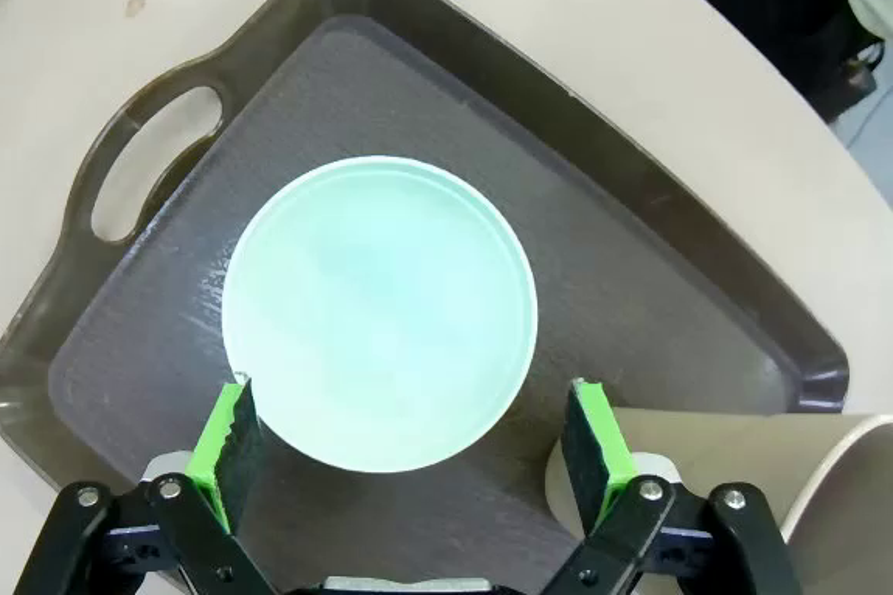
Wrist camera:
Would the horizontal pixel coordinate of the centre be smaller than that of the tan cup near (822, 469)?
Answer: Yes.
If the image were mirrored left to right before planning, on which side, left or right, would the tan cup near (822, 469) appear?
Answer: Left.
